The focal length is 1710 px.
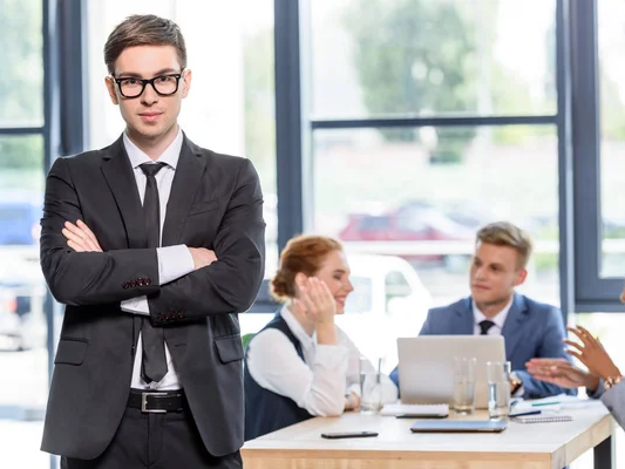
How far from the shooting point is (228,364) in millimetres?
3597

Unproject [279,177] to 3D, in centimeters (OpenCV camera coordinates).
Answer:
(-16, -28, 852)

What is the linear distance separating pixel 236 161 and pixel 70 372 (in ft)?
2.34

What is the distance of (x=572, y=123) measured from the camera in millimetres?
8230

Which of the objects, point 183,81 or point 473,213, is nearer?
point 183,81

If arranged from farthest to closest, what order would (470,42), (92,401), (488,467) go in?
(470,42) > (488,467) > (92,401)

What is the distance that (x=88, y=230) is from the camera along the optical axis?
12.6 feet

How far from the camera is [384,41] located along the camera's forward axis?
8.51 metres

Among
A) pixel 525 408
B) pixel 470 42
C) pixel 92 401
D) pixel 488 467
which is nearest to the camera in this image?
pixel 92 401

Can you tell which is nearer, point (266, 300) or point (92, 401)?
point (92, 401)

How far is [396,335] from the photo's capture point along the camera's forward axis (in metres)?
8.35

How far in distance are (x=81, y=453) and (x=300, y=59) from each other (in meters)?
5.29

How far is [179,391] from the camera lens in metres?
3.50

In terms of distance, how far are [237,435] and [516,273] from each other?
375cm

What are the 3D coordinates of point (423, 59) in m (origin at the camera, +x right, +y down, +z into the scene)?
(0.55, -0.86, 8.44)

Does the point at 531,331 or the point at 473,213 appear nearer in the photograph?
the point at 531,331

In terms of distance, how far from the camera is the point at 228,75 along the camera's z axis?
871 cm

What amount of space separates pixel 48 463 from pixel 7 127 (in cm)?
177

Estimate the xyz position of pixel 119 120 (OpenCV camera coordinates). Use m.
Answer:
(-1.01, -0.60, 8.96)

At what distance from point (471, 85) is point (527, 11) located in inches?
17.6

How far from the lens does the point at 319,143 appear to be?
8635 mm

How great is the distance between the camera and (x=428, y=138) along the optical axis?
8.46 m

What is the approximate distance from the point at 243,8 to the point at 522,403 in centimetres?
323
